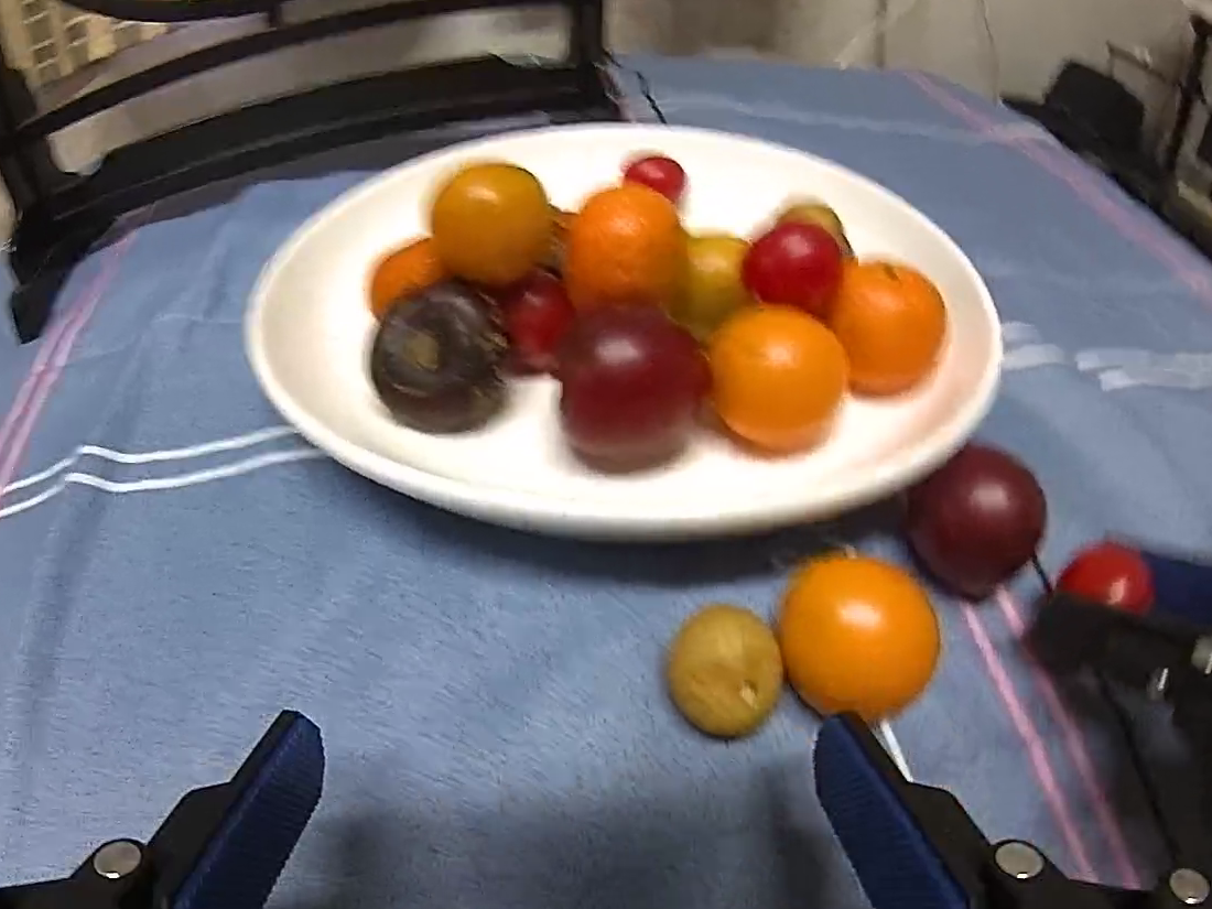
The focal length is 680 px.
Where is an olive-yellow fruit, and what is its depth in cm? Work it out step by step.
Pixel: (723, 670)
Opposite edges: (711, 606), (736, 739)
Size in the image = sqrt((736 - 711)^2 + (739 - 606)^2) = 135 px
Real size: about 2.8 cm
Distance = focal length * real size / size in the image = 680 * 2.8 / 135 = 14.1 cm
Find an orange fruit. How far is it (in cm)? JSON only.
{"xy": [858, 634], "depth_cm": 12.7}
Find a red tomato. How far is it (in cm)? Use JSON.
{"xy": [1106, 579], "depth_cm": 12.6}
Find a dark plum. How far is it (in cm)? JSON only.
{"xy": [976, 521], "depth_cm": 14.1}
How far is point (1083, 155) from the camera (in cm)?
77.9
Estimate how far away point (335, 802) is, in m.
0.133
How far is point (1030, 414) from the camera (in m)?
0.203
